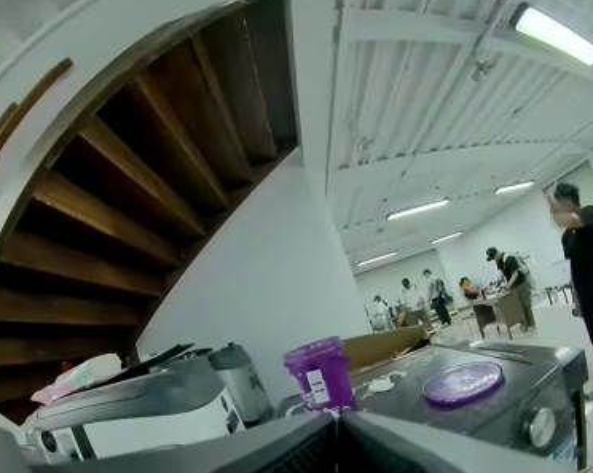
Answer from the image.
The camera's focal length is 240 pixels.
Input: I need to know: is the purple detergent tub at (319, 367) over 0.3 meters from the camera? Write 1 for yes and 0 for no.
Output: 1
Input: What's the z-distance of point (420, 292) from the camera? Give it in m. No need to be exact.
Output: Around 4.03 meters.
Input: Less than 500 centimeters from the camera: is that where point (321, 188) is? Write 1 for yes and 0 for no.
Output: 1
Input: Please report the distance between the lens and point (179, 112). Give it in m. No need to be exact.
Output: Around 1.18 meters.
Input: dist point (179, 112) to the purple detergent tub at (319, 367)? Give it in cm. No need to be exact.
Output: Around 133 centimeters.
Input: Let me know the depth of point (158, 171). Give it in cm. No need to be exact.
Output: Around 130 centimeters.
